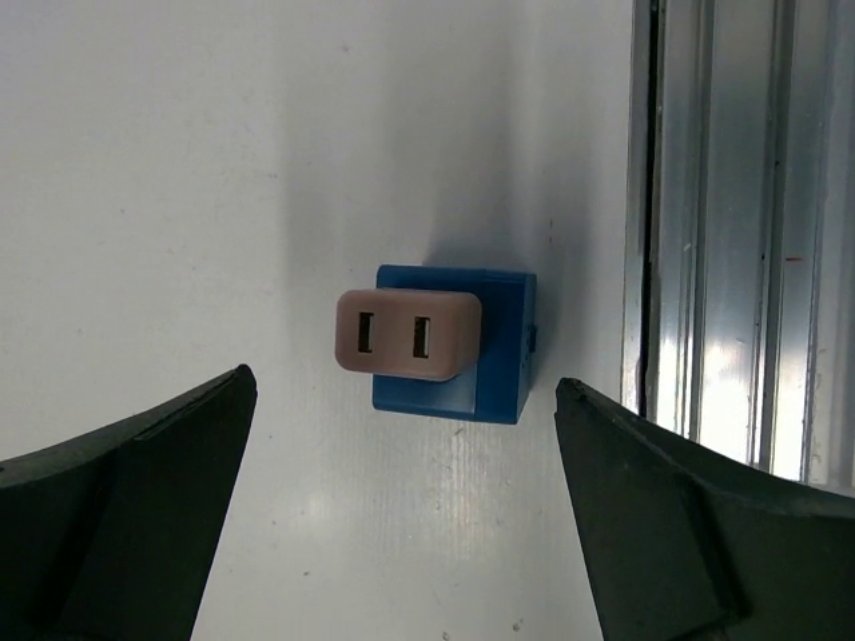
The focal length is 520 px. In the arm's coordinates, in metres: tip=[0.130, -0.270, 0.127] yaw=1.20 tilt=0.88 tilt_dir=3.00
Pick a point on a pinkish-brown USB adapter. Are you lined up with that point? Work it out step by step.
Pinkish-brown USB adapter: at (393, 333)
Going straight down, the gripper lands at: (414, 381)
Gap right in the picture ≈ -0.005 m
Gap up in the picture ≈ 0.014 m
Picture right, in the arm's axes = (cos(yaw), sin(yaw)) = (cos(1.20), sin(1.20)) = (0.362, 0.932)
Picture up, in the arm's axes = (-sin(yaw), cos(yaw)) = (-0.932, 0.362)
Move = gap right * picture right + gap up * picture up = -0.005 * (0.362, 0.932) + 0.014 * (-0.932, 0.362) = (-0.015, 0.000) m
Goal = tip + move = (0.130, -0.270) + (-0.015, 0.000) = (0.115, -0.270) m
Distance to move = sqrt((-0.015)^2 + 0.000^2) = 0.015 m
Lined up (within 0.02 m)? 0.015 < 0.02, so yes
